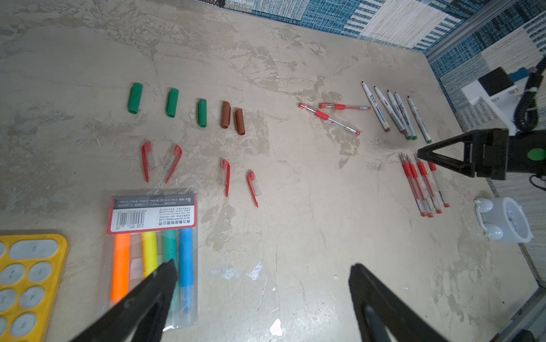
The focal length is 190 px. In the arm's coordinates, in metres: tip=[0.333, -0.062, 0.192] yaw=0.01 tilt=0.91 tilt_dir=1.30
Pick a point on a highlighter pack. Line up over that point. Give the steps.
Highlighter pack: pixel (153, 251)
Going straight down, the gripper lands at: (218, 260)
Error right in the image ≈ -0.075 m
Error up in the image ≈ 0.010 m
Image right, in the arm's axes = (cos(yaw), sin(yaw)) = (cos(0.01), sin(0.01)) = (1.000, 0.010)
Image up, in the arm's axes = (-sin(yaw), cos(yaw)) = (-0.010, 1.000)
Move = error right × image right + error up × image up = -0.075 × (1.000, 0.010) + 0.010 × (-0.010, 1.000) = (-0.075, 0.009) m
New position = tip + move = (0.333, -0.062) + (-0.075, 0.009) = (0.258, -0.053) m
Length of the move = √((-0.075)² + 0.009²) = 0.076 m
Lined up already (within 0.02 m)? 0.076 ≥ 0.02, so no
